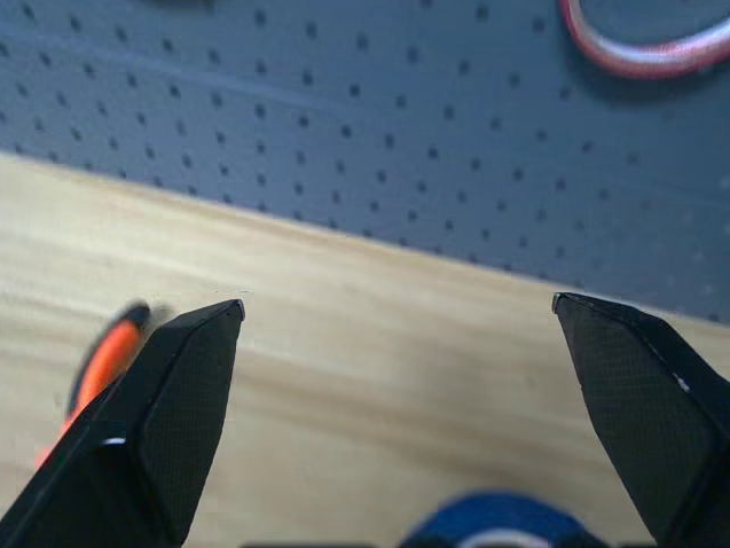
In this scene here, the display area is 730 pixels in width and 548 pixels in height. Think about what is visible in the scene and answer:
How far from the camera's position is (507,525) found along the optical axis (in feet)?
0.67

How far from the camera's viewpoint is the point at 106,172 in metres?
0.29

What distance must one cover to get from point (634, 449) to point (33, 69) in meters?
0.31

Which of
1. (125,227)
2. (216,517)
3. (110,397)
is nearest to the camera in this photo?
(110,397)

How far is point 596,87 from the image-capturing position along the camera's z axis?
195 mm

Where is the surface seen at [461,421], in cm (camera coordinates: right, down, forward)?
(5.1, 7.8, 23.8)

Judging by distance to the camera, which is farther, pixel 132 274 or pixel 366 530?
pixel 132 274

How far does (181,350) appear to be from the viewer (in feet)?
0.24

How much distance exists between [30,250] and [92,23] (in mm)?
134

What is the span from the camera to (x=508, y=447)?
0.766 feet

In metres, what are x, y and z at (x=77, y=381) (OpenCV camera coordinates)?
(-0.135, 0.050, 0.208)

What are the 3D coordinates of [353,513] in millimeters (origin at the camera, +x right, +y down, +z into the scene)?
(-5, 108, 204)

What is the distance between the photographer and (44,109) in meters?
0.26

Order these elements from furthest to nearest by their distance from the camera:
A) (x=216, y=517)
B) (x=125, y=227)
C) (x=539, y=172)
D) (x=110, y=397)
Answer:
(x=125, y=227) > (x=539, y=172) > (x=216, y=517) > (x=110, y=397)

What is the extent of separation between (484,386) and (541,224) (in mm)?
99

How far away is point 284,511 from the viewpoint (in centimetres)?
19.9

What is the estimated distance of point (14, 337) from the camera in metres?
0.23

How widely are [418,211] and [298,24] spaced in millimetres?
119

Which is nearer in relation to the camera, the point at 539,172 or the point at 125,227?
the point at 539,172

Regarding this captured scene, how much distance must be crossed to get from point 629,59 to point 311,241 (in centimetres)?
19.4

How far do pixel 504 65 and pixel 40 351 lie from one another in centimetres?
26.3

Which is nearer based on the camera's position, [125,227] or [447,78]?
[447,78]

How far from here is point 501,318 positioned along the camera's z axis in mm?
288
